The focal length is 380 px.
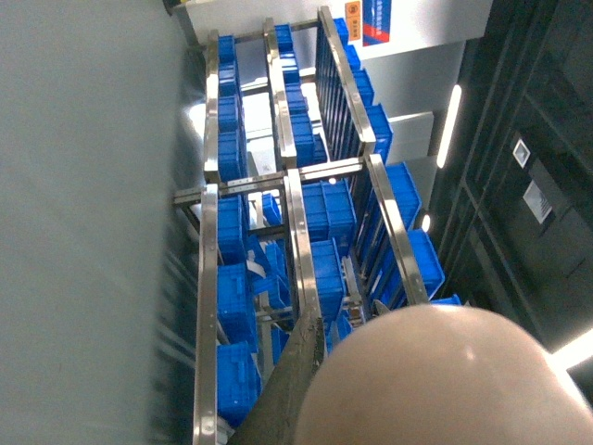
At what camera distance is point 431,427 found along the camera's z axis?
6.9 centimetres

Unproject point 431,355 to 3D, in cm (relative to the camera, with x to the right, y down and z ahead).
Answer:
(2.7, 2.7, 7.9)

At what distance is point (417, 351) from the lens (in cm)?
8.1

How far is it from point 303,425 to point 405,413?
24 mm

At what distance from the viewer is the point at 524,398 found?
0.231ft

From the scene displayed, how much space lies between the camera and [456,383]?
0.242 feet

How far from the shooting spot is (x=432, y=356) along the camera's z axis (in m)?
0.08

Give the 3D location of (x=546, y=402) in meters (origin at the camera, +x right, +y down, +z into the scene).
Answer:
(0.046, 0.033, 0.070)

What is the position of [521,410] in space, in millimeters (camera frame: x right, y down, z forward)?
(40, 34, 69)

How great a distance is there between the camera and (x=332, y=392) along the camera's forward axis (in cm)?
8.3

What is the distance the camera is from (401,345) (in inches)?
3.29

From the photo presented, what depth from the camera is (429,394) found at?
0.238 feet

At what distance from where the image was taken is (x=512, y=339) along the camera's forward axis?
0.08 meters

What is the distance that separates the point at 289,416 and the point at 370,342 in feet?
0.08
